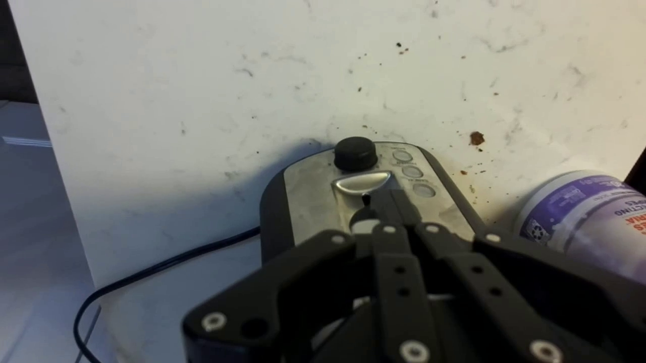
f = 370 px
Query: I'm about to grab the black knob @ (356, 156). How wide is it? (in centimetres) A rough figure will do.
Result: ~3 centimetres
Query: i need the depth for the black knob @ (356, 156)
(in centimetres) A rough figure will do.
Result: ~24 centimetres
